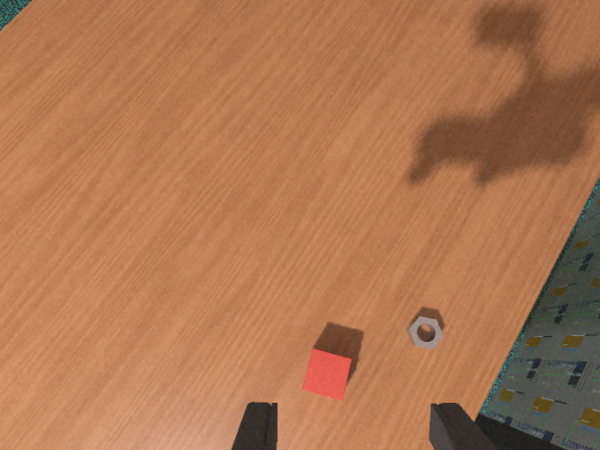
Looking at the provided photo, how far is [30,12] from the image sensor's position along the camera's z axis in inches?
23.17

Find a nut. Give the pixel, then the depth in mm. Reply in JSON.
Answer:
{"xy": [433, 328], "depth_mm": 416}

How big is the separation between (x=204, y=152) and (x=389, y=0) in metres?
0.352

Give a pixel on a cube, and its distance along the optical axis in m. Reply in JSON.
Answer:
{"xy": [327, 374], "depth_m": 0.380}

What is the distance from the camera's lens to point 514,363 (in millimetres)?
1140

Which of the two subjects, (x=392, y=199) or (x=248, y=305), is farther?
(x=392, y=199)

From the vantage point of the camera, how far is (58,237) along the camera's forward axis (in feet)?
1.571

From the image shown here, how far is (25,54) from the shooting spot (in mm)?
565

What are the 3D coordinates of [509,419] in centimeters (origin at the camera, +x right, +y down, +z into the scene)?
(55.7, 51.7, 98.8)

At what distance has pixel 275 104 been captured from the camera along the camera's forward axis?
52.6cm

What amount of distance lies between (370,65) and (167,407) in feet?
1.651

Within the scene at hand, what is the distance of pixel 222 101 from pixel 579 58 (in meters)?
0.493

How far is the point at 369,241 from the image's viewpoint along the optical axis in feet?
1.519

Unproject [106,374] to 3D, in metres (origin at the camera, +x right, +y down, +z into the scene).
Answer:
(-0.217, 0.169, 0.427)

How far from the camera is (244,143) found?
1.671 feet

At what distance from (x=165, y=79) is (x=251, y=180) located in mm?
198

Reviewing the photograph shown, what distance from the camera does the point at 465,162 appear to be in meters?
0.489
